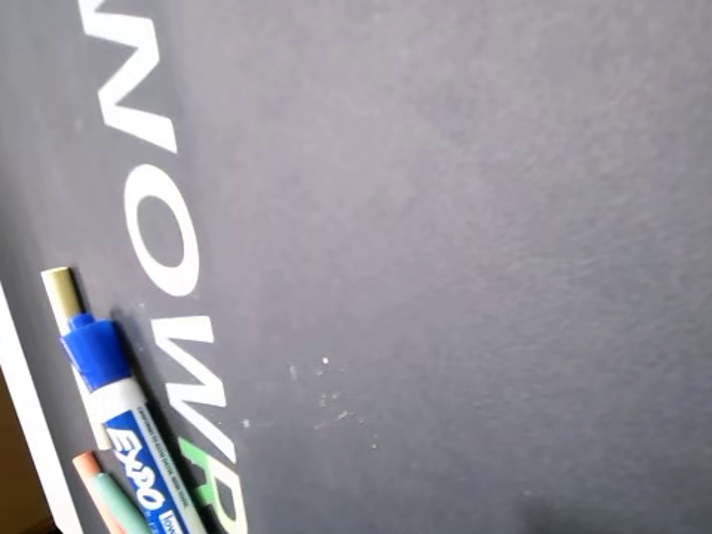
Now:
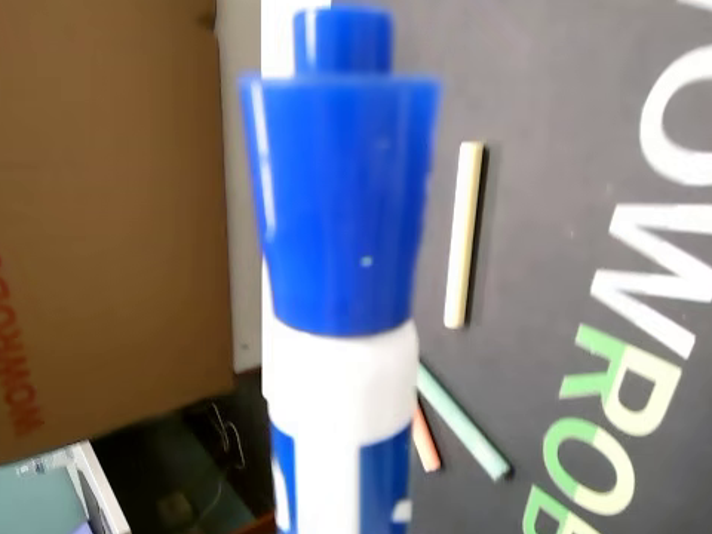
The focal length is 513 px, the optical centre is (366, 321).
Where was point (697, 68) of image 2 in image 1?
[139, 188]
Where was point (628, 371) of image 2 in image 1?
[216, 480]
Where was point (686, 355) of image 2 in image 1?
[234, 460]
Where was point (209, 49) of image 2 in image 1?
out of view
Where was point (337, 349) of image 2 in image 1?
moved
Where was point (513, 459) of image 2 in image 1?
out of view
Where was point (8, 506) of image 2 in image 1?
out of view
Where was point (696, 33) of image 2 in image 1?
[125, 156]
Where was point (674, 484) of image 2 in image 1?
out of view
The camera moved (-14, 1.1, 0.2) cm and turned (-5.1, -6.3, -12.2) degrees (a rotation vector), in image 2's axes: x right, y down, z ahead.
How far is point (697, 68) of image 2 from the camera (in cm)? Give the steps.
Match in image 1: (139, 188)
Lens distortion: small
With the camera's turn undone = (139, 188) rotated by (5.1, 6.3, 12.2) degrees = (235, 105)
Parallax in x = 235 - 697 = -462 px
Pixels from centre = 235 - 366 = -131 px
Depth = (focal length * move right - pixels from centre * move ahead) / parallax = (513 * (-14) - (-131) * 0.2) / (-462) = (-7182 - (-26.2)) / (-462) = -7155.8 / (-462) = 15.5 cm
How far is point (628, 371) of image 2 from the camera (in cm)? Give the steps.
Match in image 1: (216, 480)
Lens distortion: small
With the camera's turn undone = (216, 480) rotated by (5.1, 6.3, 12.2) degrees = (254, 400)
Parallax in x = 254 - 628 = -374 px
Pixels from centre = 254 - 366 = -112 px
Depth = (focal length * move right - pixels from centre * move ahead) / parallax = (513 * (-14) - (-112) * 0.2) / (-374) = (-7182 - (-22.4)) / (-374) = -7159.6 / (-374) = 19.1 cm
